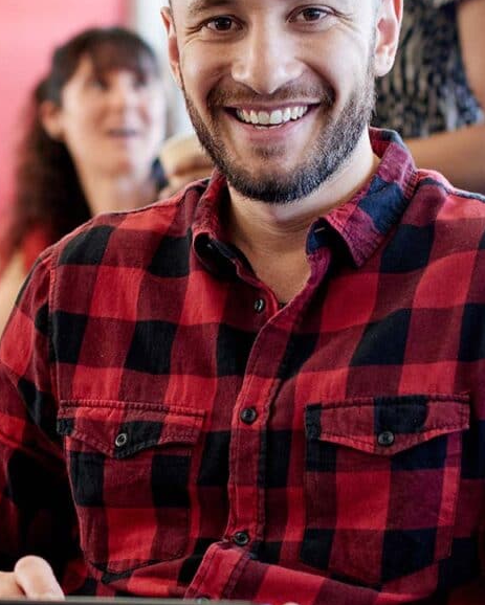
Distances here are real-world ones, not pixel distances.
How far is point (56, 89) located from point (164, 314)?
1973 millimetres

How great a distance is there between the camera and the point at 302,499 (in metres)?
1.22

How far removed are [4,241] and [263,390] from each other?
2.07m

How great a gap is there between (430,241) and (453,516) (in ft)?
0.80

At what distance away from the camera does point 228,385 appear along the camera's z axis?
127 cm

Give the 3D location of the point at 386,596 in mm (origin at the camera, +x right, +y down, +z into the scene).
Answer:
(116, 238, 1164)

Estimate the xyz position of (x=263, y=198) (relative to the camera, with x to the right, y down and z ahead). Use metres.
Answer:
(0.02, -0.09, 1.31)

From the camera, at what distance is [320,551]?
1.20m

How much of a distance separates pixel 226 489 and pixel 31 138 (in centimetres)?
211

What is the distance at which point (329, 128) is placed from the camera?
1.30 meters

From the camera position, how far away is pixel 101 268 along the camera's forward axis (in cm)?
139

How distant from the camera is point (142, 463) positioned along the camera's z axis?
128 cm

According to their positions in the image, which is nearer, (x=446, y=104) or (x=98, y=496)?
(x=98, y=496)

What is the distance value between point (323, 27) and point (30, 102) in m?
2.06

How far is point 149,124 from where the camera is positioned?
123 inches

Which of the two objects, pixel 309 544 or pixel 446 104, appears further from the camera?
pixel 446 104

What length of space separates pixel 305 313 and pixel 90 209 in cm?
195

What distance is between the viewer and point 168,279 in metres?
1.37

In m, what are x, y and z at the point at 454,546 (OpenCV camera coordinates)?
(0.17, 0.20, 1.18)

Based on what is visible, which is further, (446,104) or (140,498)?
(446,104)

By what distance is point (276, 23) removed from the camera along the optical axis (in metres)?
1.29
